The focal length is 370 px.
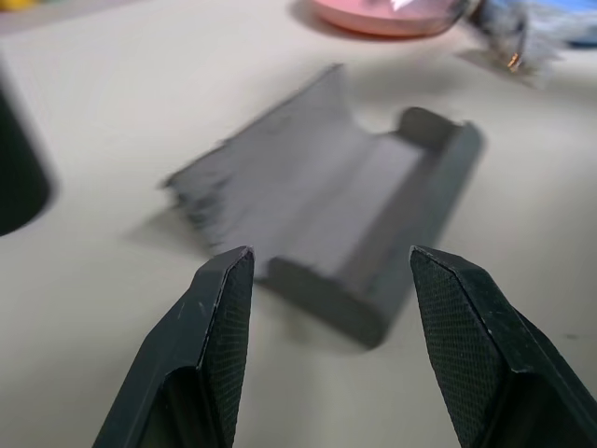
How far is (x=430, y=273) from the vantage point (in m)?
0.092

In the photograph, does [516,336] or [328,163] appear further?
[328,163]

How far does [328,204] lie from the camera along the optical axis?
208 millimetres

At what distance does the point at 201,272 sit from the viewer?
0.081 metres

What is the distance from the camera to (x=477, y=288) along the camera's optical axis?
0.074 meters

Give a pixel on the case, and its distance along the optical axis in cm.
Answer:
(354,196), 21.5 cm

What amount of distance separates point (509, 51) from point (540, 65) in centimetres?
2.9

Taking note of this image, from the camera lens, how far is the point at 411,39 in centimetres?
39.7

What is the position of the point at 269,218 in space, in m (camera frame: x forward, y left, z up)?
(0.197, 0.016, 0.004)

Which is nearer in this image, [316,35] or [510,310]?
[510,310]

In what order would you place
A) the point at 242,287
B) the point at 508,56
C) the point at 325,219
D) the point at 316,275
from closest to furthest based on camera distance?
1. the point at 242,287
2. the point at 316,275
3. the point at 325,219
4. the point at 508,56

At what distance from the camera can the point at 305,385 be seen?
0.131m

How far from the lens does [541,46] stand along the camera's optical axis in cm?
32.1

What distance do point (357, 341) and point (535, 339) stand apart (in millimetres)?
90

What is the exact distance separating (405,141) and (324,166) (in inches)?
2.39

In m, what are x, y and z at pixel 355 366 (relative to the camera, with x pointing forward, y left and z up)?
(0.138, -0.021, -0.053)

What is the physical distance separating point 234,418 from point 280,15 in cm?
46.4

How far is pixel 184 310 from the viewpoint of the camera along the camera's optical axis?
7.0 cm
